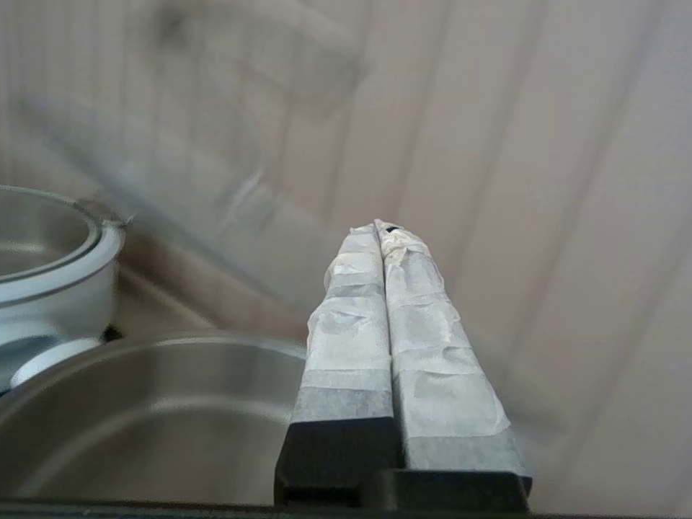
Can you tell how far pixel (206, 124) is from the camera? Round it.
Approx. 22 in.
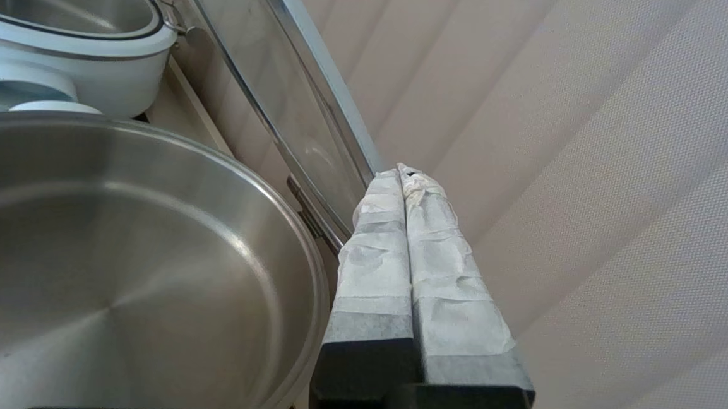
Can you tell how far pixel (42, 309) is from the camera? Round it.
Approx. 13 in.
